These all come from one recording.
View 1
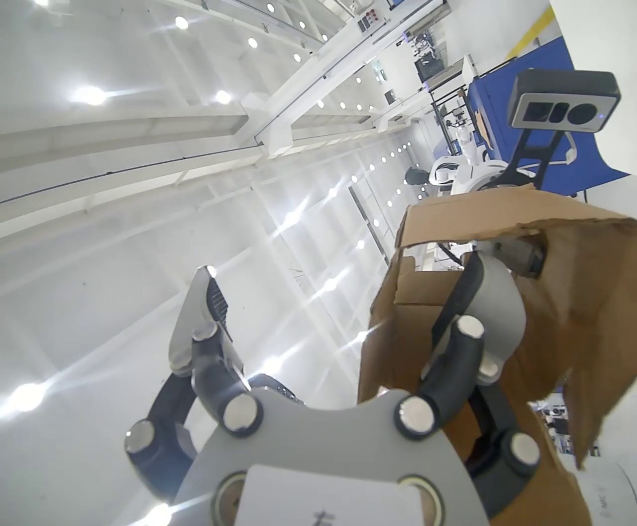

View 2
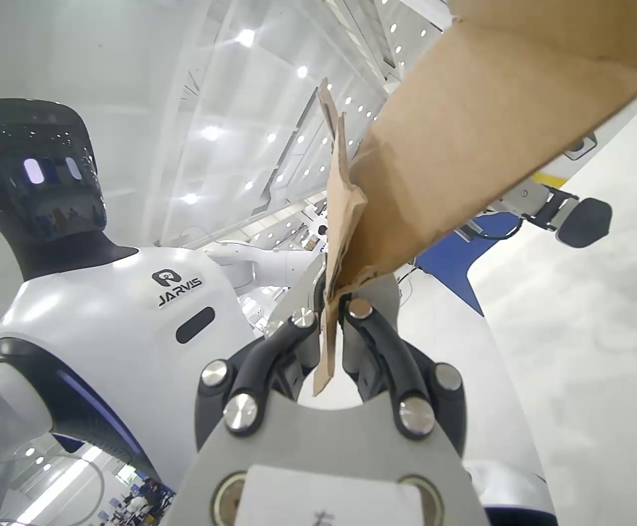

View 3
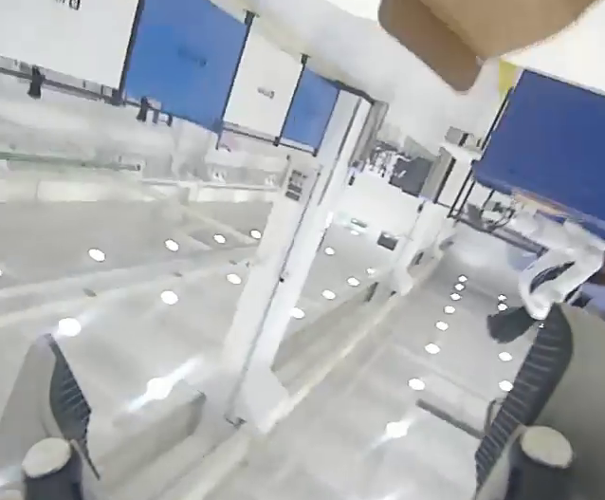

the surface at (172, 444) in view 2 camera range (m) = 0.27
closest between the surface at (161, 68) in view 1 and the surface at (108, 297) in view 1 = surface at (108, 297) in view 1
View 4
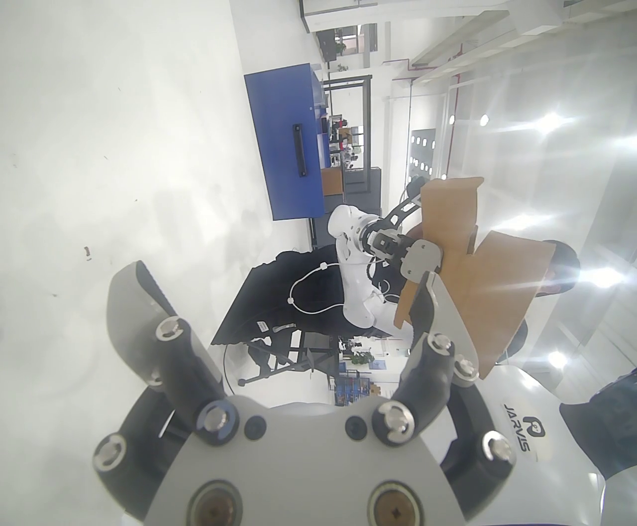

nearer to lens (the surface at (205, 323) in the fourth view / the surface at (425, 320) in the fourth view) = surface at (425, 320) in the fourth view
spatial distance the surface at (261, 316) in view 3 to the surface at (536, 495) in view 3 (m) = 5.26
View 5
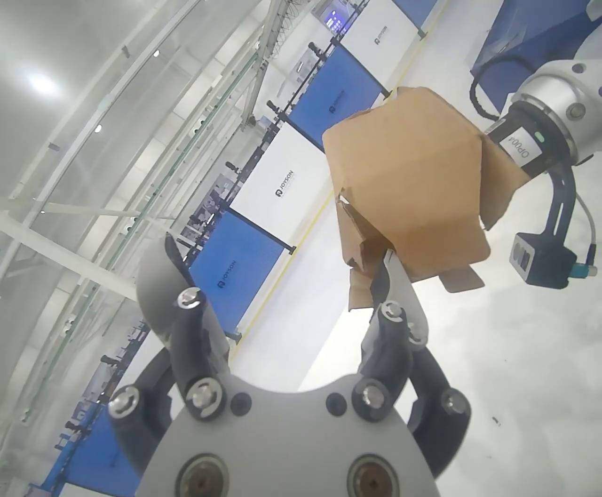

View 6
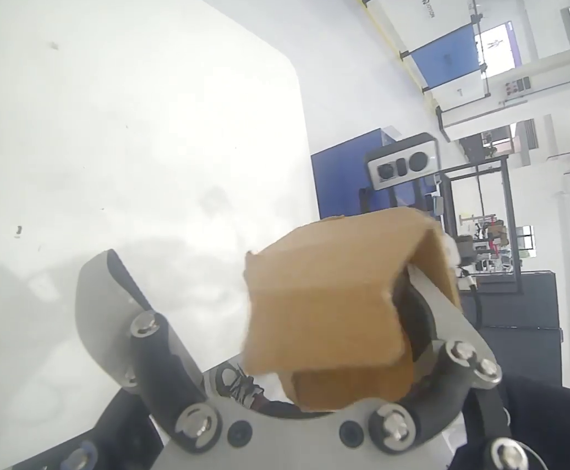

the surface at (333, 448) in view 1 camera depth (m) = 0.05
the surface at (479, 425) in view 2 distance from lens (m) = 1.04
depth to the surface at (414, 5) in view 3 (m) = 0.23
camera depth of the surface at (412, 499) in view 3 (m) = 4.68
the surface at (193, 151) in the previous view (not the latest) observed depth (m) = 4.95
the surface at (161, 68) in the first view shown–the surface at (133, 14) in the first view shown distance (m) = 0.74
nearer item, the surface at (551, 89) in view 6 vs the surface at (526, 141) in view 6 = surface at (551, 89) in view 6
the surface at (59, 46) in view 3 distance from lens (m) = 3.10
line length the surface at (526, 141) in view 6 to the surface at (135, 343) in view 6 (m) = 7.95
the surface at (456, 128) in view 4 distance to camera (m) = 6.00
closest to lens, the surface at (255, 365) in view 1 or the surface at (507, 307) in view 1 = surface at (507, 307) in view 1
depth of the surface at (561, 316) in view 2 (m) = 0.36
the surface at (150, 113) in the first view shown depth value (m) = 2.83
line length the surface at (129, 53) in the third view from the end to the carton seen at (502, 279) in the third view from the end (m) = 0.47
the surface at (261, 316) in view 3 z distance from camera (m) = 5.25
